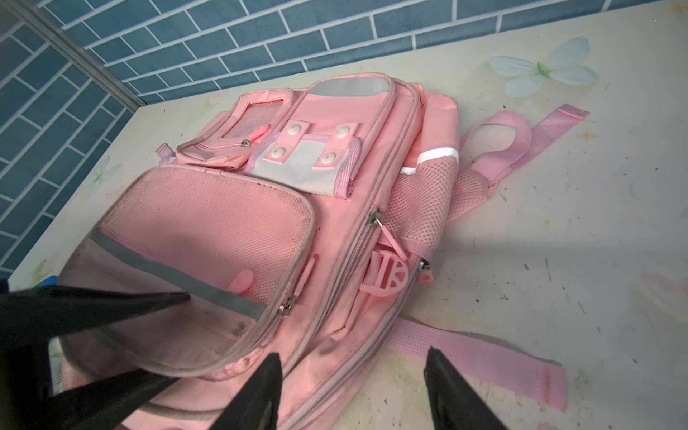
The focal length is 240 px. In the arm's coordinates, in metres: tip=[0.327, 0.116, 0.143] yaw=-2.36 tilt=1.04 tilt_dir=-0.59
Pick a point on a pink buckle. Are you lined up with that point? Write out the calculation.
Pink buckle: pixel (392, 273)
Spot straight below the gripper: (398, 372)
Gap right in the image ≈ 0.012 m, after correcting for the viewing angle (in raw pixels, the point is left of the landing spot)
Gap up in the image ≈ 0.053 m
Image right, in the arm's axes = (cos(yaw), sin(yaw)) = (cos(-2.36), sin(-2.36)) = (-0.710, -0.704)
Image up, in the arm's axes = (-sin(yaw), cos(yaw)) = (0.704, -0.710)
Move = gap right × image right + gap up × image up = 0.012 × (-0.710, -0.704) + 0.053 × (0.704, -0.710) = (0.029, -0.046) m
Goal = tip + move = (0.327, 0.116) + (0.029, -0.046) = (0.356, 0.070) m
Length of the move = √(0.029² + (-0.046)²) = 0.054 m
Lined up (within 0.02 m)? 0.054 ≥ 0.02, so no
